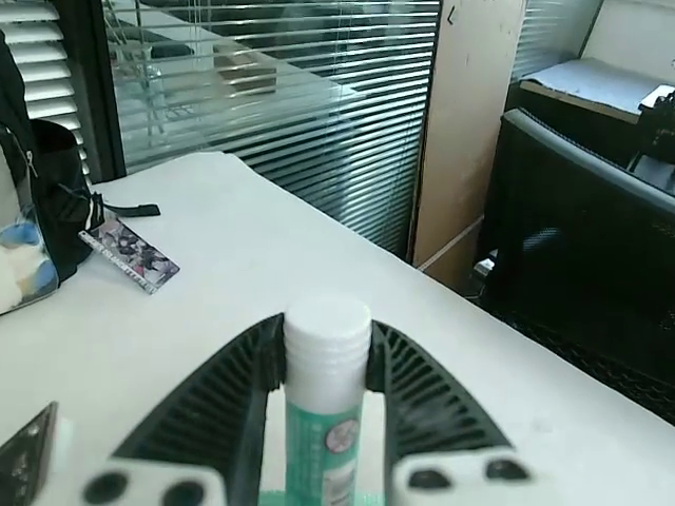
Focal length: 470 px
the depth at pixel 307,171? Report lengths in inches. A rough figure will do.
41 inches
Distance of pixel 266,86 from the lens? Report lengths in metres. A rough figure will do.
0.87 metres
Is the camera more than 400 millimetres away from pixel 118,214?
Yes
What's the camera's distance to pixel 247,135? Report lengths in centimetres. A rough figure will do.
88 centimetres
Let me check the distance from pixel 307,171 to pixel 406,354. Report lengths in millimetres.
950 millimetres
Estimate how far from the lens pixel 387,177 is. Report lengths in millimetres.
1263 millimetres
